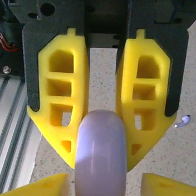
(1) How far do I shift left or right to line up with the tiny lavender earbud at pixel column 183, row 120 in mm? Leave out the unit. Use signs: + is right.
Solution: 143
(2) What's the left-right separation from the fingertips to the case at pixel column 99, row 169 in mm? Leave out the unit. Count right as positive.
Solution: -2
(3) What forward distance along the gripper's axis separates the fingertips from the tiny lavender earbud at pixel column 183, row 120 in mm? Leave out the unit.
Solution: 269
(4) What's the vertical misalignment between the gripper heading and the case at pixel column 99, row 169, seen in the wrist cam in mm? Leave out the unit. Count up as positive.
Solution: 17
